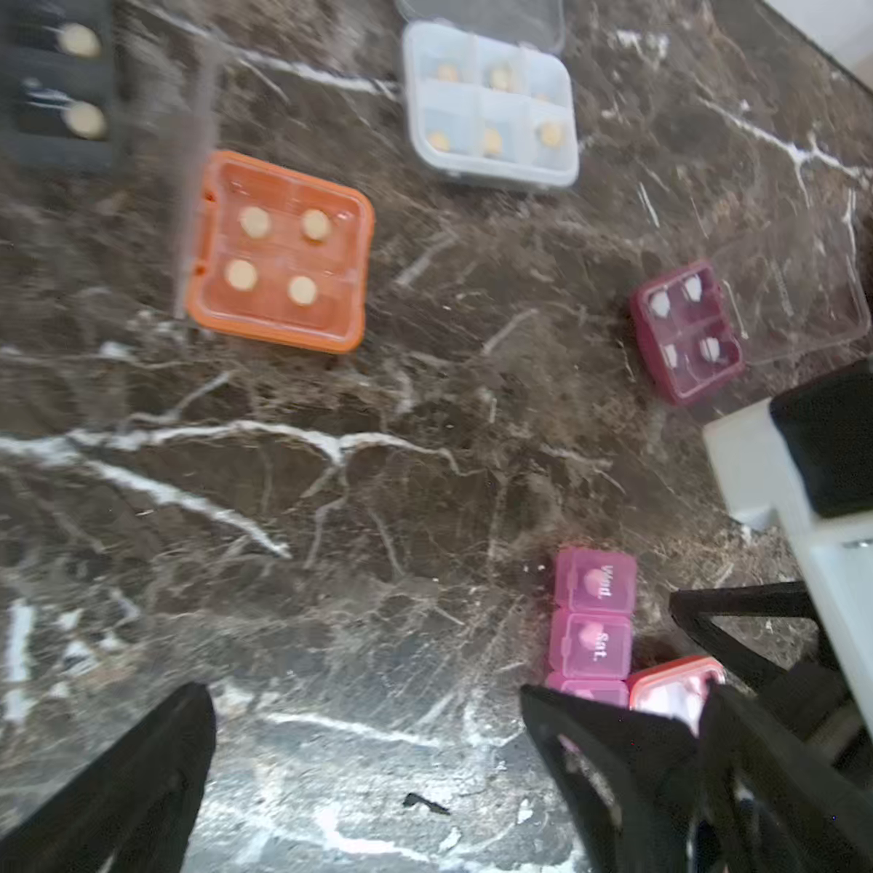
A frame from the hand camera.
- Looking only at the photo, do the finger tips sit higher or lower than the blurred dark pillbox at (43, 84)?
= lower
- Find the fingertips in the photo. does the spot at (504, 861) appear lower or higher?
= lower
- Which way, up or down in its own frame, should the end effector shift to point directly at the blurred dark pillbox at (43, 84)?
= up
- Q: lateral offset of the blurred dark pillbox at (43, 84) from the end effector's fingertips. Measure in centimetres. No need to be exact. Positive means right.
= -15
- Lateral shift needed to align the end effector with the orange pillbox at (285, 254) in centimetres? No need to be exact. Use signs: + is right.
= -7
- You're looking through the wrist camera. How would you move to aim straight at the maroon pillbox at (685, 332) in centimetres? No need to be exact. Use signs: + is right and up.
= [+14, +1]
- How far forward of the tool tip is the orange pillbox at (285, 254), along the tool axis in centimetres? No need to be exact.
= 16
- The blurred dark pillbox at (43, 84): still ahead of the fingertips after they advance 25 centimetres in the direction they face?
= nope
